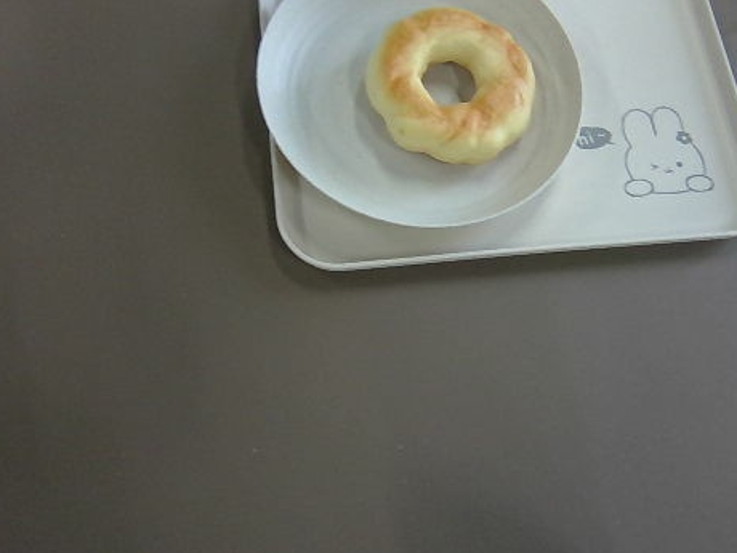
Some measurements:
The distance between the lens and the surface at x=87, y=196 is 44.5 cm.
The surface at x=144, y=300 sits 42.7 cm from the camera.
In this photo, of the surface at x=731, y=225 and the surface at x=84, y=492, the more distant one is the surface at x=731, y=225.
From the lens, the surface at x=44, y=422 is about 40.3 cm away.
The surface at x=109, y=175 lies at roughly 45.0 cm from the camera.
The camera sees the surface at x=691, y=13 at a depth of 50.8 cm.
